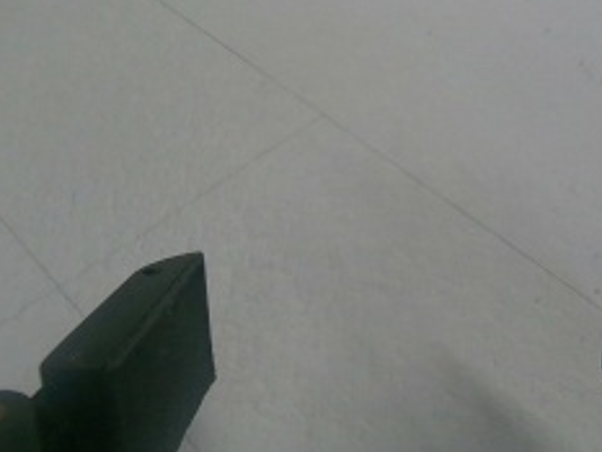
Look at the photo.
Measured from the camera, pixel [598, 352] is 0.129 metres away.
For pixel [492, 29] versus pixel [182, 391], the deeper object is pixel [492, 29].
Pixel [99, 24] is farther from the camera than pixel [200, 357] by 0.122 metres.
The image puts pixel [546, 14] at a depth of 0.216 metres.
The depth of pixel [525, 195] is 0.160 metres.
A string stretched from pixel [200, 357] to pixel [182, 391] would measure 0.009 metres.
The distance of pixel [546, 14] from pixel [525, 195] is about 0.098 metres.
